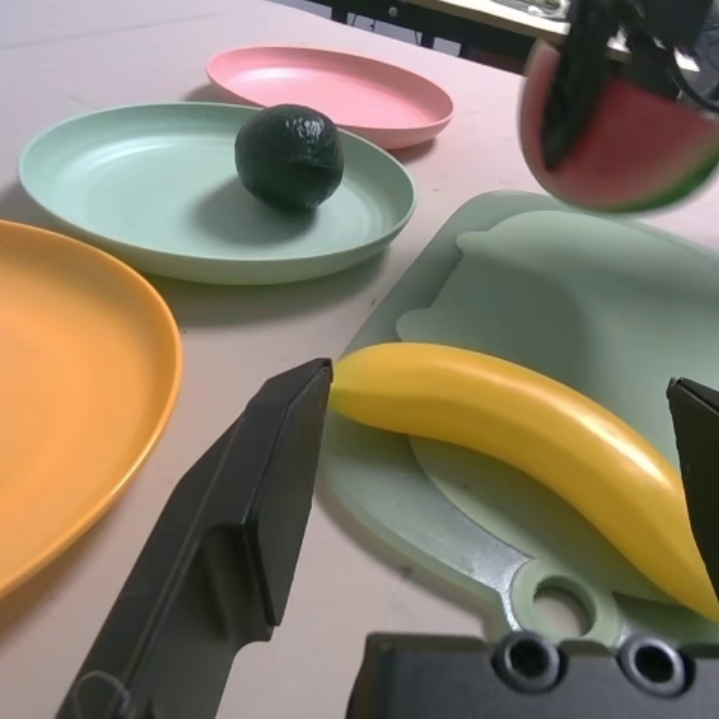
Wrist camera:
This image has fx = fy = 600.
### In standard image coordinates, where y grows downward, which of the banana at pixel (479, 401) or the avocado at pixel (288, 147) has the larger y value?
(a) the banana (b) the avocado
a

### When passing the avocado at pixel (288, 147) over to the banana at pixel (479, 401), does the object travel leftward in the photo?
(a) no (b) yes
a

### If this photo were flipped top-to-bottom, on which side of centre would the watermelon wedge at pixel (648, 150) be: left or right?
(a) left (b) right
b

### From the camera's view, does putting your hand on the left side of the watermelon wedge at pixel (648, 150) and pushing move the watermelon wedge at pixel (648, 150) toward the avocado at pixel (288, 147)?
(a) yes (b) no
b

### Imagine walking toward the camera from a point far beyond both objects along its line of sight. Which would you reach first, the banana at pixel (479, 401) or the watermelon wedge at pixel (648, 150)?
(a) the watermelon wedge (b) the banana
a

